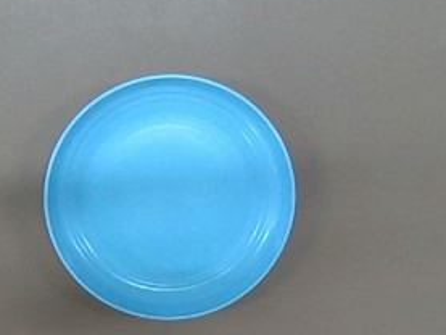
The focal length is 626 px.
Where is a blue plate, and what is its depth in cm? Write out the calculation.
Location: (168, 199)
Opposite edges: (44, 197), (295, 197)
Size in pixels = 295 - 44 = 251 px
Physical size ≈ 19.8 cm
Depth = focal length · physical size / size in pixels = 626 · 19.8 / 251 = 49.4 cm
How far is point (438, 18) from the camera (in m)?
0.483
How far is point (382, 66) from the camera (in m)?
0.492
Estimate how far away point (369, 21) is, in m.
0.482
